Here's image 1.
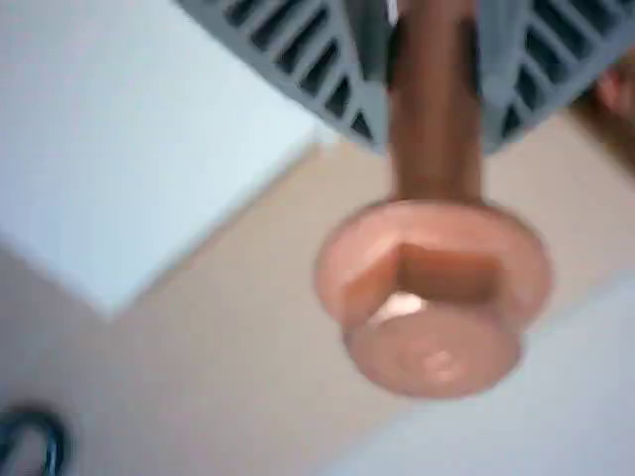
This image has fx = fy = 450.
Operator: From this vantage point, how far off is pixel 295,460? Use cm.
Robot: 31
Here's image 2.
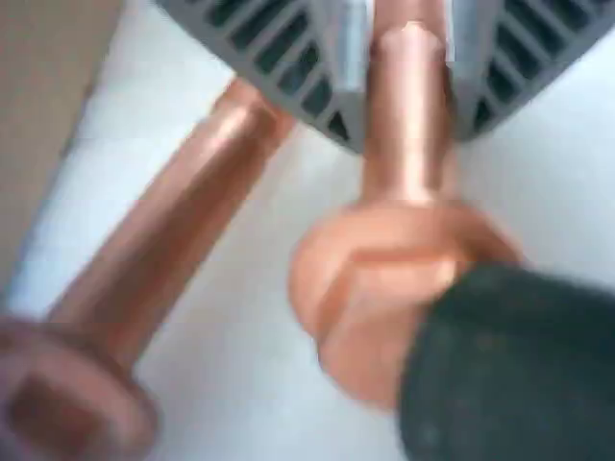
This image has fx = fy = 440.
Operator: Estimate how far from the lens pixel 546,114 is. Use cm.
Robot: 11
